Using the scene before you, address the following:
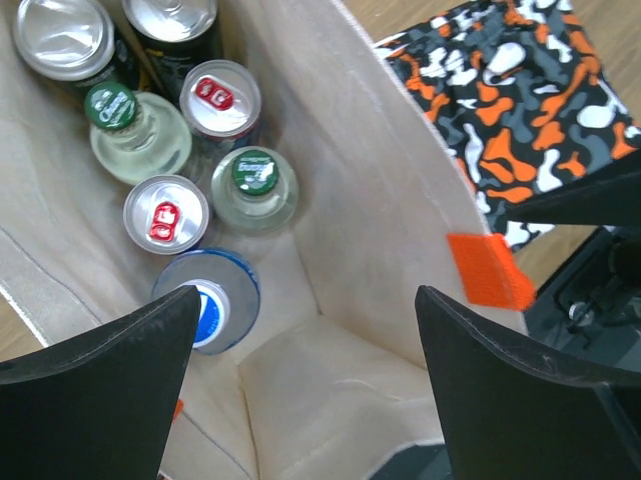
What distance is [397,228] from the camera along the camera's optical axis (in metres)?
0.241

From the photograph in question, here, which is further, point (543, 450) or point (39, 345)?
point (39, 345)

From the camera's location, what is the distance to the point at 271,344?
1.148ft

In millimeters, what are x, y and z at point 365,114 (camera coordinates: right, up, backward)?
(22, 68, -205)

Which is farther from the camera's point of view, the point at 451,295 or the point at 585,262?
the point at 585,262

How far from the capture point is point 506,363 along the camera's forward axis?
0.076m

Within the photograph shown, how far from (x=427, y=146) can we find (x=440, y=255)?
61 mm

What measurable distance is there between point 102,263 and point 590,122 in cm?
50.2

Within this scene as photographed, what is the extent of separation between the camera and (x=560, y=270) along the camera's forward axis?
453 mm

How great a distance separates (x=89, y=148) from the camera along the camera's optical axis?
0.940ft

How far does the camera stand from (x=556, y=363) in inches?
2.91

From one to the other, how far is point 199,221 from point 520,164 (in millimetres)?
353

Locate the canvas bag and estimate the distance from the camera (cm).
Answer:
[371,180], 24.1 cm

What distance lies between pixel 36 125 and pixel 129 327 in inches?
8.02

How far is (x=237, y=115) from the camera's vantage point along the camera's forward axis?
0.854 ft

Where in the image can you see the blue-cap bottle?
(205,300)

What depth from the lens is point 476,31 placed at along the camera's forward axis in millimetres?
403

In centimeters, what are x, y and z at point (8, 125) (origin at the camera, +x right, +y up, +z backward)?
(-16.6, 6.3, -20.5)
